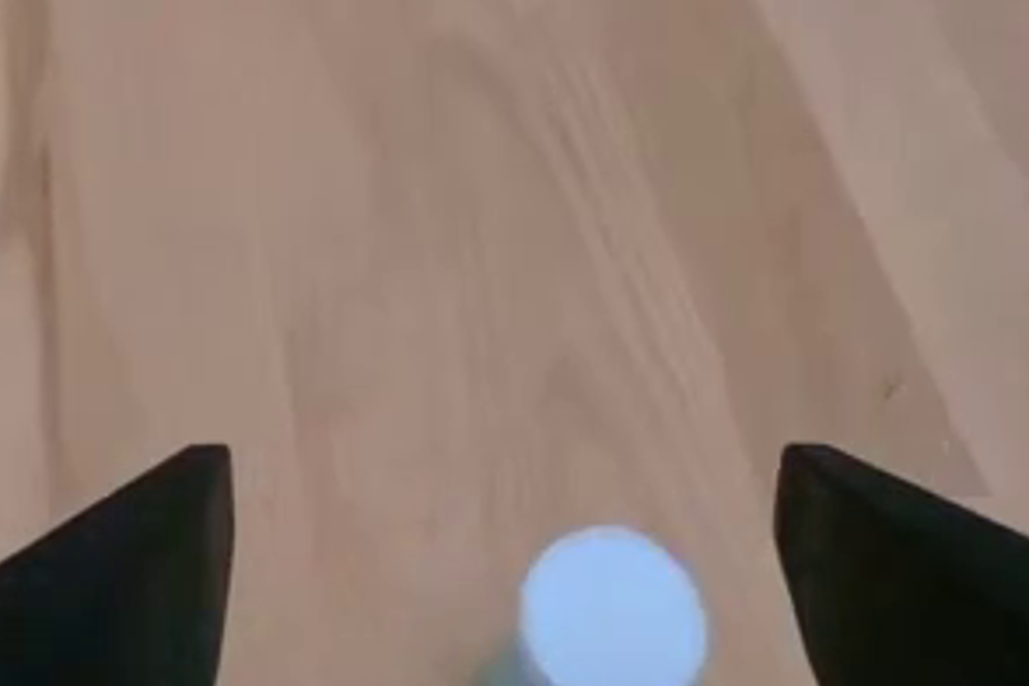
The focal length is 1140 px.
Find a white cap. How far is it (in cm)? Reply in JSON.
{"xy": [610, 596], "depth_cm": 15.8}
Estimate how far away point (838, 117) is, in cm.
28.7
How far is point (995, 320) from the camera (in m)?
0.26
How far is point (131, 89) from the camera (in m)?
0.28
